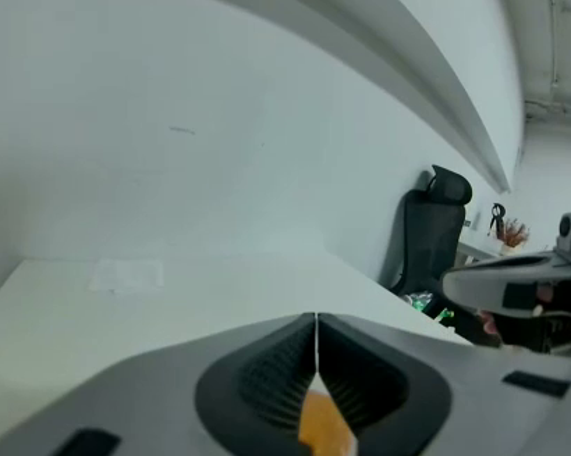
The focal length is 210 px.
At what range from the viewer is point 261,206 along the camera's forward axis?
0.515 m

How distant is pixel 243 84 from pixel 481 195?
2.425 meters

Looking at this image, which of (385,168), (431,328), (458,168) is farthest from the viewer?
(458,168)

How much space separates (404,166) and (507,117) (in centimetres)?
162.2

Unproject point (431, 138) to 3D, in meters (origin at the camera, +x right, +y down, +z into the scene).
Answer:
(0.664, -0.415, 0.772)

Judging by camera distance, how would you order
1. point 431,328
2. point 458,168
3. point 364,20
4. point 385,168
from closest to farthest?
point 431,328 → point 364,20 → point 385,168 → point 458,168

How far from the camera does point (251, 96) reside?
403 millimetres

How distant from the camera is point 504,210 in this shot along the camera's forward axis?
1.468m

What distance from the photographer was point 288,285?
45.4cm

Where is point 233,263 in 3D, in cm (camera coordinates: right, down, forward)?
(-12.2, 8.3, 49.2)

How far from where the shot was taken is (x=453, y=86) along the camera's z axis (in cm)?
55.3

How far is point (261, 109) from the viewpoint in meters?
0.423

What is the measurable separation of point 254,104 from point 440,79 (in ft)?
2.390

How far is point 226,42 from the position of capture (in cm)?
33.1

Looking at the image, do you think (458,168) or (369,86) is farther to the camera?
(458,168)

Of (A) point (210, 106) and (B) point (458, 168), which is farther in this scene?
(B) point (458, 168)

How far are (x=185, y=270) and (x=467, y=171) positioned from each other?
1767 mm

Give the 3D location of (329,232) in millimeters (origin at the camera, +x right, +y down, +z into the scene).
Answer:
(140, 17, 664)

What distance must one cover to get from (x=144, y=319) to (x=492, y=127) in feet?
5.772

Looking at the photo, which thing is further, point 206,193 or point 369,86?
point 369,86

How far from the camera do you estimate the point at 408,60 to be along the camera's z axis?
20.45 inches

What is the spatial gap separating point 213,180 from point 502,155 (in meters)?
2.251

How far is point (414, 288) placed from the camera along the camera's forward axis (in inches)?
33.63
